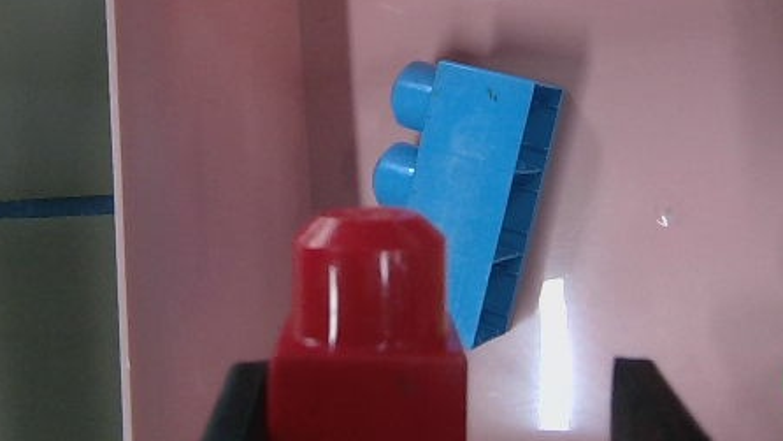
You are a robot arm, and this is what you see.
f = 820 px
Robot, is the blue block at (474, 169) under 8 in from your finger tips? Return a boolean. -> True
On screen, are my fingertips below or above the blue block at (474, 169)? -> Below
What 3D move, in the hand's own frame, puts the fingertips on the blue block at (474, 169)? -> Right: 0.8 in / up: 0.9 in / forward: 4.9 in
